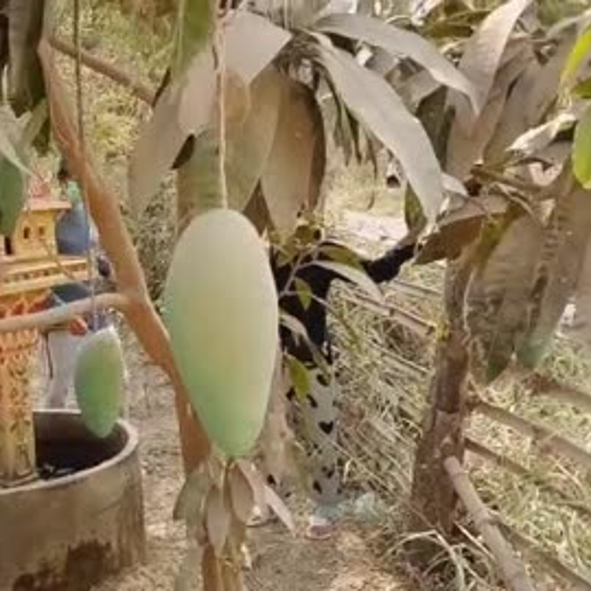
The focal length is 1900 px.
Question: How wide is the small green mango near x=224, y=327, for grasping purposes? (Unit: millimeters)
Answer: 68 mm wide.

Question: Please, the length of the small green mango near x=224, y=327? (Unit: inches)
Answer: Probably 6.1 in.

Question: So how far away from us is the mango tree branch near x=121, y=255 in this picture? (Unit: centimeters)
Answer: I'd estimate 173.6 cm.

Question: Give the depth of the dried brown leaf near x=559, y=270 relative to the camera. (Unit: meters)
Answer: Estimated at 1.596 m.

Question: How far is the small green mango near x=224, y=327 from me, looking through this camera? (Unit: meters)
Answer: I'd say 1.197 m.

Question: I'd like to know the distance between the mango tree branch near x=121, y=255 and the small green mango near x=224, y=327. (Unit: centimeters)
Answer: My estimate is 54.8 cm.

